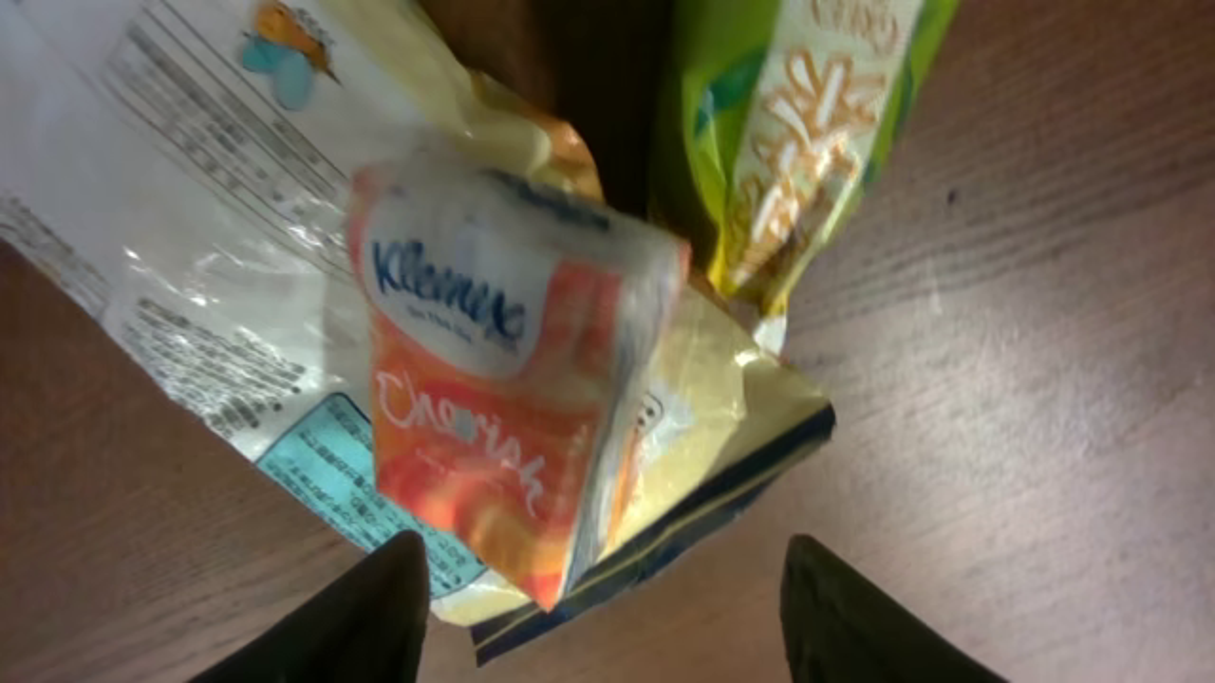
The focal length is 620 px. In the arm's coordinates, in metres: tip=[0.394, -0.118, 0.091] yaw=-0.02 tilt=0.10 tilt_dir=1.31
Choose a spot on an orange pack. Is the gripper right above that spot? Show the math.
Orange pack: at (521, 281)
Going straight down, the gripper lands at: (599, 514)
Error right in the image ≈ -0.012 m
Error up in the image ≈ 0.043 m
Image right, in the arm's axes = (cos(yaw), sin(yaw)) = (cos(-0.02), sin(-0.02)) = (1.000, -0.020)
Image up, in the arm's axes = (-sin(yaw), cos(yaw)) = (0.020, 1.000)
Move = error right · image right + error up · image up = -0.012 · (1.000, -0.020) + 0.043 · (0.020, 1.000) = (-0.011, 0.043) m
Goal = tip + move = (0.394, -0.118) + (-0.011, 0.043) = (0.383, -0.075) m
Distance to move = √((-0.011)² + 0.043²) = 0.044 m
Lined up (within 0.02 m)? 0.044 ≥ 0.02, so no
